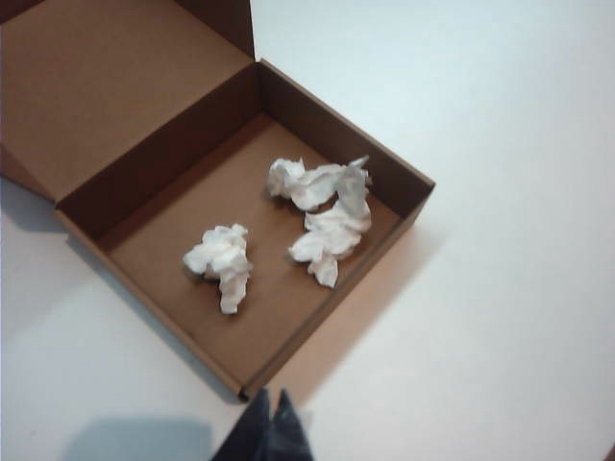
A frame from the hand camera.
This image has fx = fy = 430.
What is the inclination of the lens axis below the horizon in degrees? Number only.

65

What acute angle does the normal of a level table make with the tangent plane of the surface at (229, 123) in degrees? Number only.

5

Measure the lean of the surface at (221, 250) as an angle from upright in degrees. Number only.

59

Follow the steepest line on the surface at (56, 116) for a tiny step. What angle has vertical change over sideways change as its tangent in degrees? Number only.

1

